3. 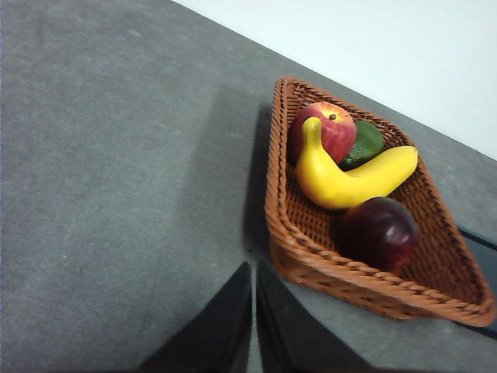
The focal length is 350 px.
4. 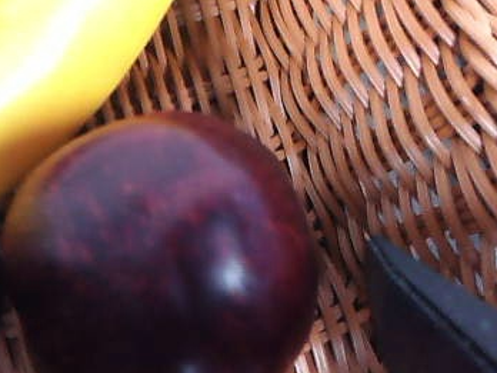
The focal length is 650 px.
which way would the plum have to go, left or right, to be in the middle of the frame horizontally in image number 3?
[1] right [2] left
2
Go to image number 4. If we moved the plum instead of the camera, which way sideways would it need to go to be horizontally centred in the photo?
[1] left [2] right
2
